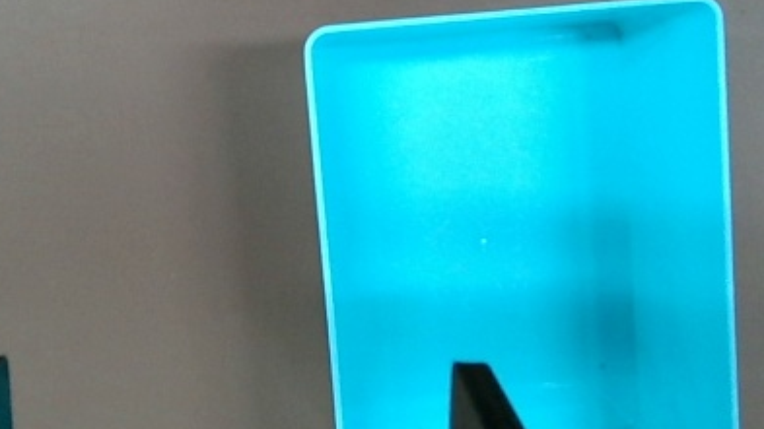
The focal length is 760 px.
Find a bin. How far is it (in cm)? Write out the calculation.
Location: (516, 18)
Opposite edges: (326, 299), (733, 265)
Size in pixels = √((733 − 326)² + (299 − 265)²) = 408 px
Real size ≈ 25.4 cm
Distance = focal length × real size ÷ size in pixels = 760 × 25.4 ÷ 408 = 47.3 cm
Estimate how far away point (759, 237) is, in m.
0.54
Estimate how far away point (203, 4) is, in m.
0.51
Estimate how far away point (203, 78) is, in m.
0.51
